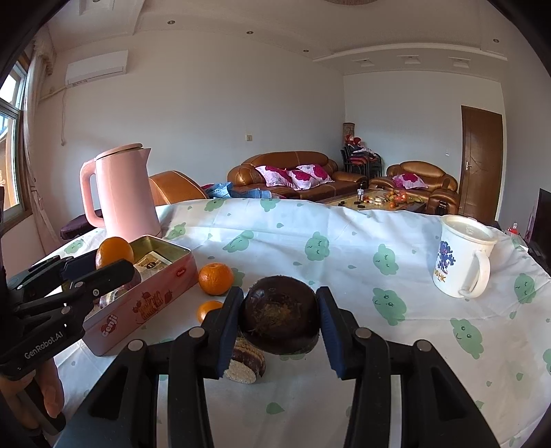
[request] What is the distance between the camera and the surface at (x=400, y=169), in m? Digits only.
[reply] 3.16
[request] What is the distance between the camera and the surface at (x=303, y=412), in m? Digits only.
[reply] 0.12
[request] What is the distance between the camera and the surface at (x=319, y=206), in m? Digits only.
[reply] 0.41
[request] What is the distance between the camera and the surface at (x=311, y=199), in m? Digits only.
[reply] 2.49
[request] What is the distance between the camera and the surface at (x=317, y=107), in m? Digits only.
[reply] 3.46
